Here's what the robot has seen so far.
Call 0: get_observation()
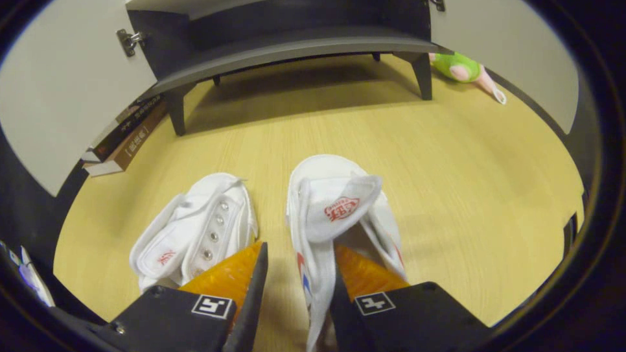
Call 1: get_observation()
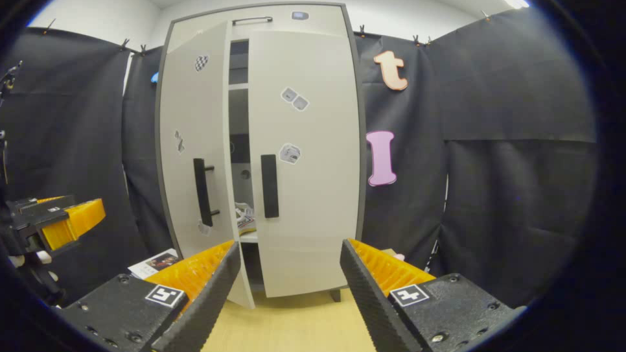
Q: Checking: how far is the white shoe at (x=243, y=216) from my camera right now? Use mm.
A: 564
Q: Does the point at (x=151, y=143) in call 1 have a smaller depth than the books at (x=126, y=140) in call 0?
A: no
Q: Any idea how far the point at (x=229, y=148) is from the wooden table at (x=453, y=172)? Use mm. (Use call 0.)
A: 306
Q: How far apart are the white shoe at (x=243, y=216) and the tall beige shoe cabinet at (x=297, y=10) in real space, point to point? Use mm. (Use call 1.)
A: 700
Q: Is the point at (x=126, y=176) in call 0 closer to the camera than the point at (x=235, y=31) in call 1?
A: yes
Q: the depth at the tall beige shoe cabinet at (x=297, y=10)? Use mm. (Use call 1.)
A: 400
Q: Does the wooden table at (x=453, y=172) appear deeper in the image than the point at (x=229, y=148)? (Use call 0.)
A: no
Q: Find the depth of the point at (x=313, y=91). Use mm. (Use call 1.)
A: 408
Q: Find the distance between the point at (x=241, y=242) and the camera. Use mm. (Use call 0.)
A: 147
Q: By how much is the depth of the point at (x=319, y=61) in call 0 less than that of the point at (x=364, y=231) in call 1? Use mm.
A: 604
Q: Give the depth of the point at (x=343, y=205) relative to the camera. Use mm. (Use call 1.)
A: 481
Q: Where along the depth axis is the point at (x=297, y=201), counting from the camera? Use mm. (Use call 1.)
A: 439
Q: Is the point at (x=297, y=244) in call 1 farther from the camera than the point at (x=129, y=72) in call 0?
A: yes
